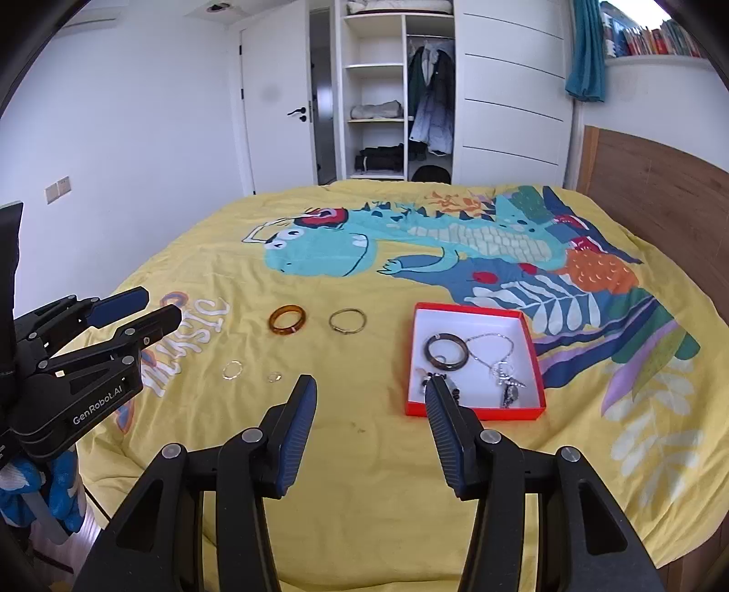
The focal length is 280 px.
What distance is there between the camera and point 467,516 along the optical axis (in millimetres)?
241

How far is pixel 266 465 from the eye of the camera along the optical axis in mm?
62

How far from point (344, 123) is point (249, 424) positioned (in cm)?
164.7

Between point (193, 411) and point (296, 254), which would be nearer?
point (193, 411)

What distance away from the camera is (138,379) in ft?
0.33

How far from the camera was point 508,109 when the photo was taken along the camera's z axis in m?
1.15

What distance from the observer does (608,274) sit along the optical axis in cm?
51.1

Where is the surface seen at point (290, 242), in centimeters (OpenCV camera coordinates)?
(-24.0, -20.4, 79.8)

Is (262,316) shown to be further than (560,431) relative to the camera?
Yes

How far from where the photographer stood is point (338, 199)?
1089 mm

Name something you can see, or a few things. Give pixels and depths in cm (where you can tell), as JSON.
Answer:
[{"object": "red-rimmed white box", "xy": [525, 340], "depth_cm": 43.5}, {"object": "thin metal bangle", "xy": [347, 320]}, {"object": "yellow dinosaur cover", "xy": [319, 255], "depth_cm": 72.9}, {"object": "dark bangle", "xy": [447, 351]}, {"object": "amber bangle", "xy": [286, 320]}, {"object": "silver necklace", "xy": [504, 364]}]

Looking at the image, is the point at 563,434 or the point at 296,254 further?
the point at 296,254

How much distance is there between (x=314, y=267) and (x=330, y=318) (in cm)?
19.8

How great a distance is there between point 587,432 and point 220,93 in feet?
9.46

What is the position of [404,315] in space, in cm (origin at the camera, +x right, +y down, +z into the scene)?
(6.4, 0.9, 52.9)

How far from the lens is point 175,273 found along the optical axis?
70.0 centimetres

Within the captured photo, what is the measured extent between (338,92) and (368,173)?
59.0 cm

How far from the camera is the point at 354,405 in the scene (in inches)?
15.12
